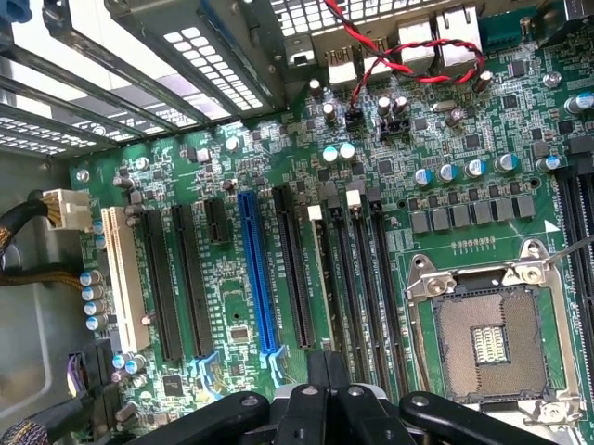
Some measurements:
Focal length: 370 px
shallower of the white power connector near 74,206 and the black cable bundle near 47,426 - the black cable bundle
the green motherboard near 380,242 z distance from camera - 20 centimetres
